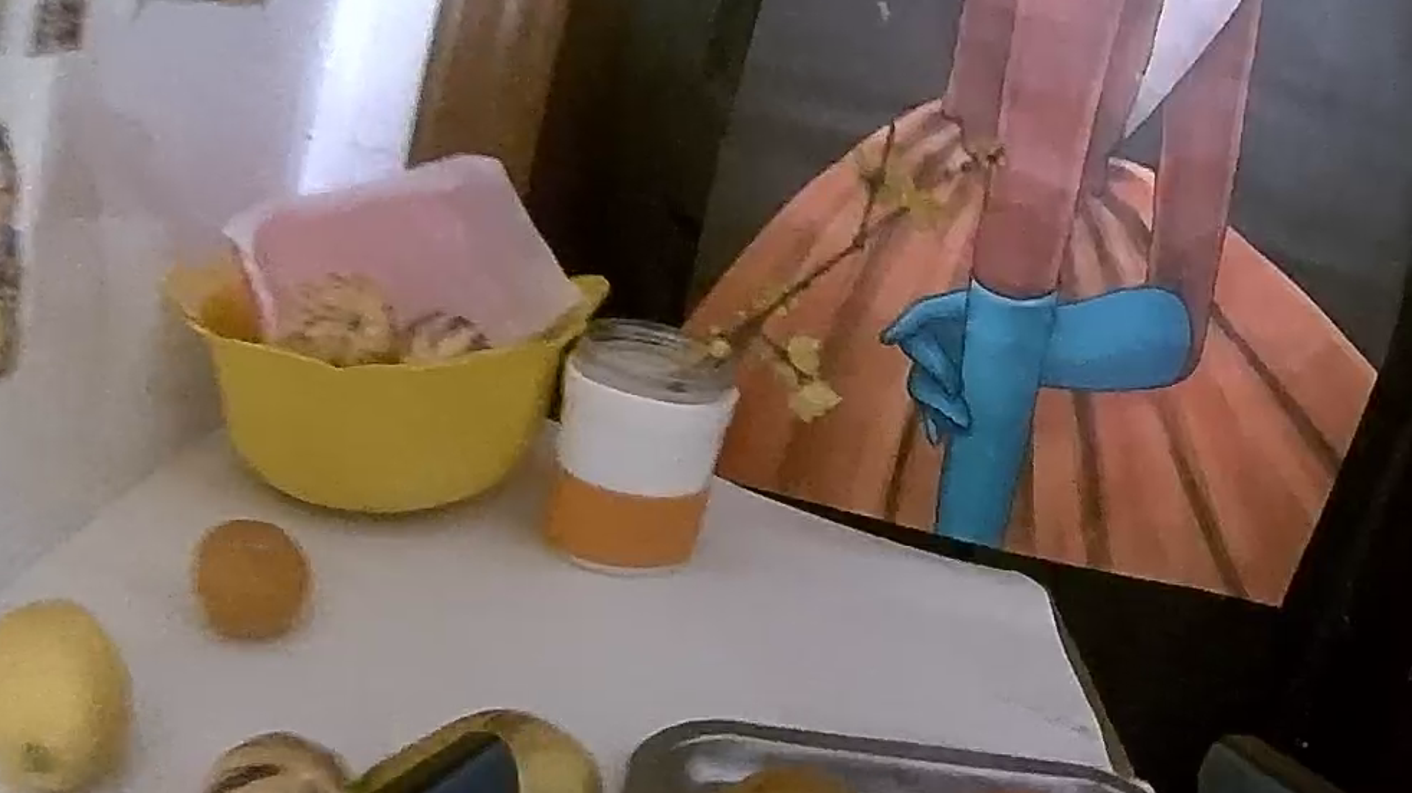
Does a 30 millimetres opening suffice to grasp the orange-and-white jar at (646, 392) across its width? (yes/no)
no
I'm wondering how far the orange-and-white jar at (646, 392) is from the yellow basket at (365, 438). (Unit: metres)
It's about 0.127 metres.
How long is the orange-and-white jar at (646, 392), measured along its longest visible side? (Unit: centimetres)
11.7 centimetres or so.
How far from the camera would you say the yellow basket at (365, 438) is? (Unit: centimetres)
Roughly 42.9 centimetres.
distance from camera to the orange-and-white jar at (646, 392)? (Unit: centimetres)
Estimated at 46.6 centimetres.
